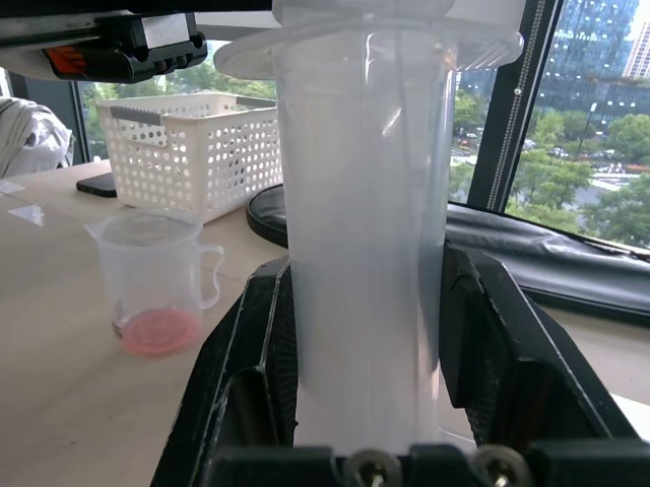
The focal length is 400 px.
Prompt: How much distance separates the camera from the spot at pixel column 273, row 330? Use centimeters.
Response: I'd estimate 7.2 centimeters.

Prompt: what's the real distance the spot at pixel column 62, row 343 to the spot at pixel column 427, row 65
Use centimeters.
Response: Close to 31.8 centimeters.

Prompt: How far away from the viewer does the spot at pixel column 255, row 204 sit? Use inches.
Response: About 19.5 inches from the camera.

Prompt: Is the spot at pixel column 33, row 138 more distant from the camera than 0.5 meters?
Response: Yes

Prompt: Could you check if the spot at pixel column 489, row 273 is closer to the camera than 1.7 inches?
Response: No

